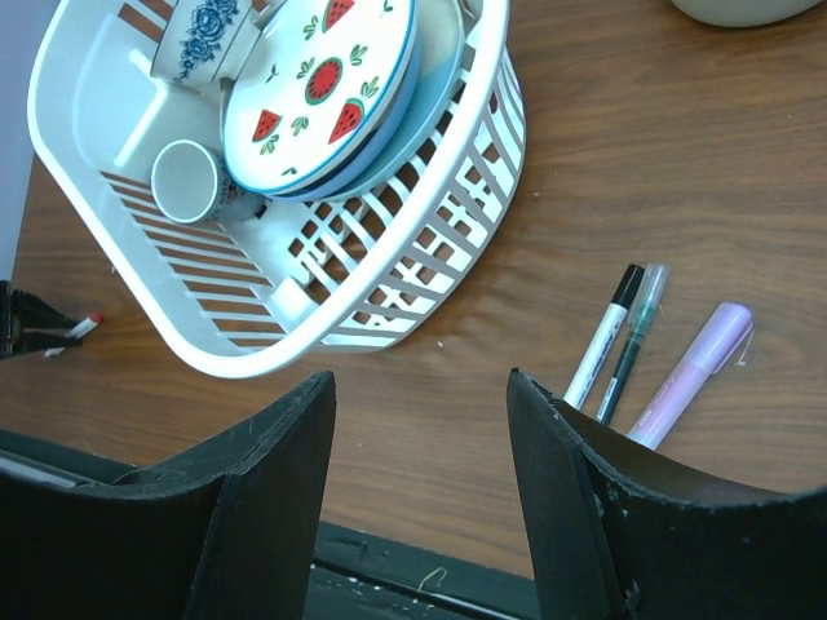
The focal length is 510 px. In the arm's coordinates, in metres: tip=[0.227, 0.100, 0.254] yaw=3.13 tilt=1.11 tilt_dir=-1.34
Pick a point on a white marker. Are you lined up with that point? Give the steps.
White marker: pixel (604, 336)
Going straight down, the gripper lands at: (568, 397)
Error right in the picture ≈ 0.029 m
Error up in the picture ≈ 0.041 m
Picture right, in the arm's axes = (cos(yaw), sin(yaw)) = (cos(3.13), sin(3.13)) = (-1.000, 0.012)
Picture up, in the arm's axes = (-sin(yaw), cos(yaw)) = (-0.012, -1.000)
Move = error right * picture right + error up * picture up = 0.029 * (-1.000, 0.012) + 0.041 * (-0.012, -1.000) = (-0.029, -0.041) m
New position = tip + move = (0.227, 0.100) + (-0.029, -0.041) = (0.198, 0.059) m
Distance to move = sqrt((-0.029)^2 + (-0.041)^2) = 0.050 m
Lined up (within 0.02 m)? 0.050 >= 0.02, so no
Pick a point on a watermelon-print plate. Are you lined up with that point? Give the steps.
Watermelon-print plate: pixel (319, 78)
Going straight down, the gripper lands at: (568, 397)
Error right in the picture ≈ -0.163 m
Error up in the picture ≈ 0.247 m
Picture right, in the arm's axes = (cos(yaw), sin(yaw)) = (cos(3.13), sin(3.13)) = (-1.000, 0.012)
Picture up, in the arm's axes = (-sin(yaw), cos(yaw)) = (-0.012, -1.000)
Move = error right * picture right + error up * picture up = -0.163 * (-1.000, 0.012) + 0.247 * (-0.012, -1.000) = (0.160, -0.249) m
New position = tip + move = (0.227, 0.100) + (0.160, -0.249) = (0.387, -0.149) m
Distance to move = sqrt(0.160^2 + (-0.249)^2) = 0.296 m
Lined up (within 0.02 m)? 0.296 >= 0.02, so no
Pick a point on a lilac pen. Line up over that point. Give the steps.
Lilac pen: pixel (728, 328)
Going straight down, the gripper lands at: (568, 397)
Error right in the picture ≈ 0.103 m
Error up in the picture ≈ 0.041 m
Picture right, in the arm's axes = (cos(yaw), sin(yaw)) = (cos(3.13), sin(3.13)) = (-1.000, 0.012)
Picture up, in the arm's axes = (-sin(yaw), cos(yaw)) = (-0.012, -1.000)
Move = error right * picture right + error up * picture up = 0.103 * (-1.000, 0.012) + 0.041 * (-0.012, -1.000) = (-0.103, -0.040) m
New position = tip + move = (0.227, 0.100) + (-0.103, -0.040) = (0.124, 0.060) m
Distance to move = sqrt((-0.103)^2 + (-0.040)^2) = 0.110 m
Lined up before moving (within 0.02 m)? 0.110 >= 0.02, so no
